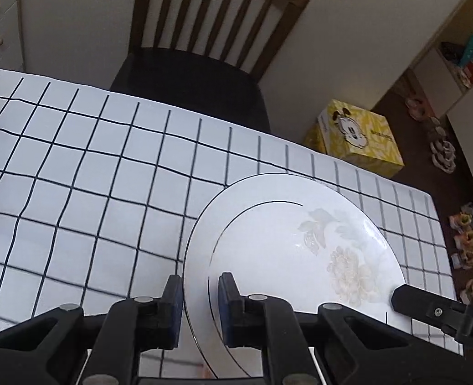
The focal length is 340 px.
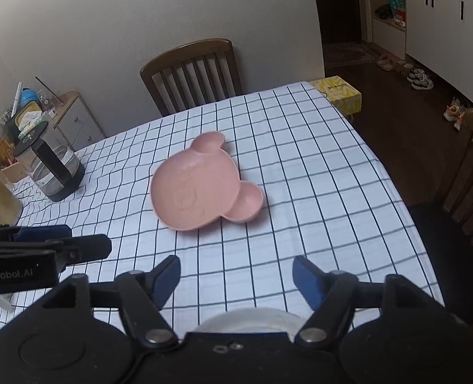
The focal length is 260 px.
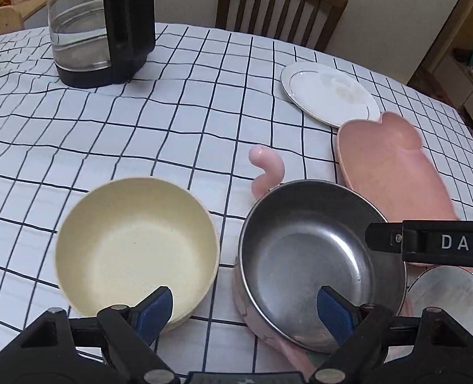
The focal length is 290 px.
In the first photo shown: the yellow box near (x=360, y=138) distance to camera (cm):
106.8
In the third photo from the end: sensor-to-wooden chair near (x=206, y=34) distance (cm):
92.7
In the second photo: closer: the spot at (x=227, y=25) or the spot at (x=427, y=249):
spot at (x=427, y=249)
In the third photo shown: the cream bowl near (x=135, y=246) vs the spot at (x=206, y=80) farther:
spot at (x=206, y=80)
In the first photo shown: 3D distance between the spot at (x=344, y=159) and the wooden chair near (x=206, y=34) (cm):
56.9
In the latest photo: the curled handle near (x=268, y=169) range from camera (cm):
20.9
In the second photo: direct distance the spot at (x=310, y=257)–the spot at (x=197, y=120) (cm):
43.2
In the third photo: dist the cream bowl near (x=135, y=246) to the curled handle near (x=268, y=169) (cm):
11.3
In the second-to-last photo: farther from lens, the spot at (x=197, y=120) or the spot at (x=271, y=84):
spot at (x=271, y=84)
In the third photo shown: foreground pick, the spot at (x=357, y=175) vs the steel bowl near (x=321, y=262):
steel bowl near (x=321, y=262)
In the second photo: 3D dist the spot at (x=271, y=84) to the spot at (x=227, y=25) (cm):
38.3
